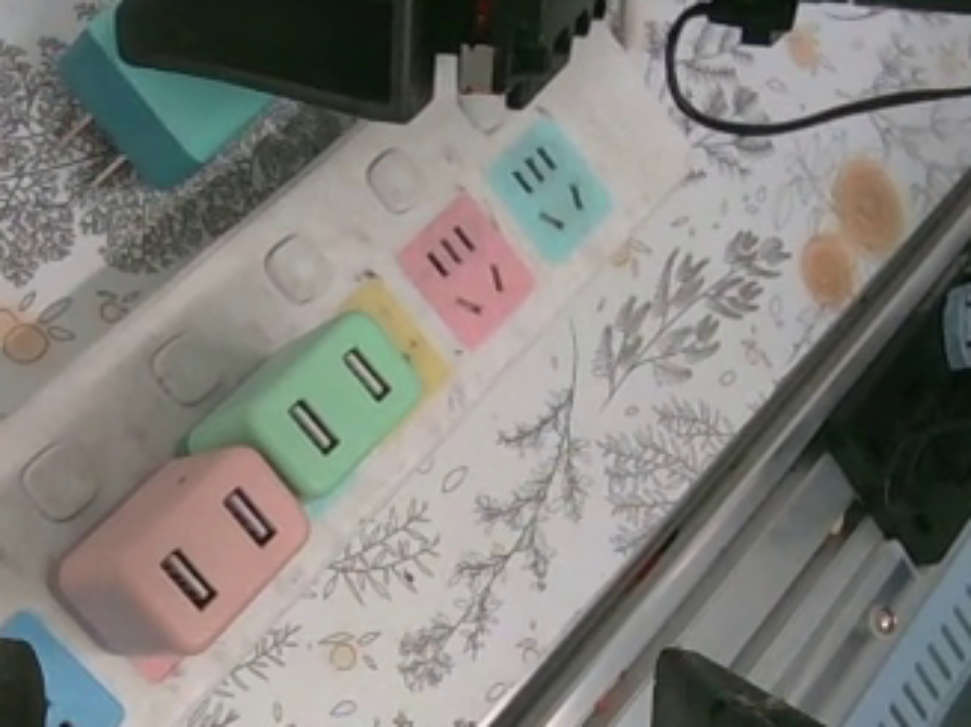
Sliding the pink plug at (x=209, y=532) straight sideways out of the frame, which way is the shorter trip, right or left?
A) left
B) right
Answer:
A) left
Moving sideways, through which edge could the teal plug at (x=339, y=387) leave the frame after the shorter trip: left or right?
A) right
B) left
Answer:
B) left
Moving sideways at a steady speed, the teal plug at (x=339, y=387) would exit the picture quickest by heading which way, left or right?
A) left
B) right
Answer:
A) left
